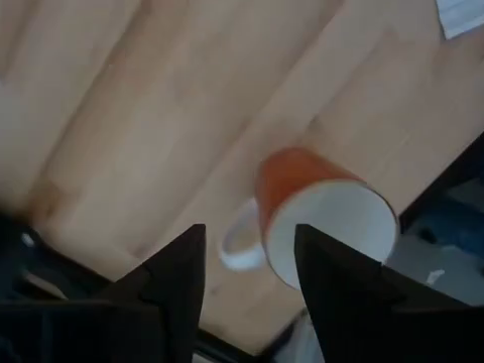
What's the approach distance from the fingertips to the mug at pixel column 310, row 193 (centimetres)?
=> 10.7
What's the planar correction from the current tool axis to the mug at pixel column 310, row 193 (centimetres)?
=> 4.7 to the right, 2.4 down
